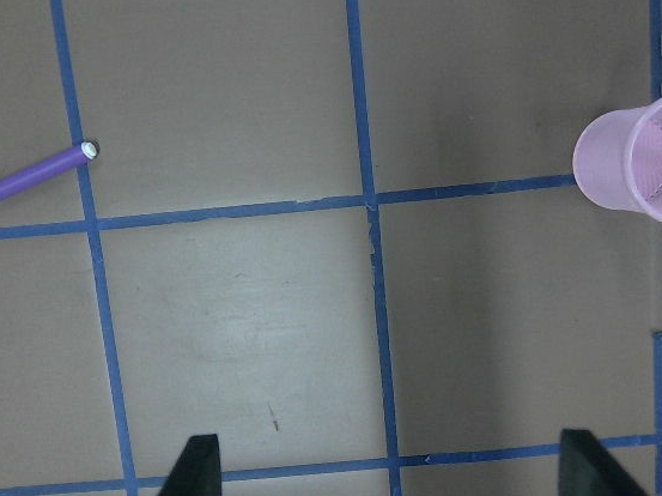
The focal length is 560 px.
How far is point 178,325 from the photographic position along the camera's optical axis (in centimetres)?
49.1

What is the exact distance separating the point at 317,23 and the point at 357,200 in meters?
0.148

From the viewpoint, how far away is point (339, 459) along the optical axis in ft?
1.659

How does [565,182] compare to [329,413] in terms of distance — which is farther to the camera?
[329,413]

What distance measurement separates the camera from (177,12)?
45.3 cm

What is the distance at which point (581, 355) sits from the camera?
48.5 centimetres

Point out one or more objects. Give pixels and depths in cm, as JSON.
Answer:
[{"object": "purple pen", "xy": [29, 176], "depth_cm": 46.4}]

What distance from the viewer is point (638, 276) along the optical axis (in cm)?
47.3

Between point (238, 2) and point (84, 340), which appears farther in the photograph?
point (84, 340)

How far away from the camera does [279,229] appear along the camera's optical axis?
0.477m

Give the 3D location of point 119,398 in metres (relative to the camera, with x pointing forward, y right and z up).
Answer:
(0.503, -0.190, -0.135)

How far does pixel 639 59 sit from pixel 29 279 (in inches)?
21.58

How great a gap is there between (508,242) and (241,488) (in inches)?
12.87

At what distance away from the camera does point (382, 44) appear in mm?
452

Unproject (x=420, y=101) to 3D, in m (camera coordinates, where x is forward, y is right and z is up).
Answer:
(0.458, 0.074, 0.122)

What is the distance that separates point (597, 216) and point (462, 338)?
0.508 ft

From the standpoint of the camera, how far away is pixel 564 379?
0.488 m
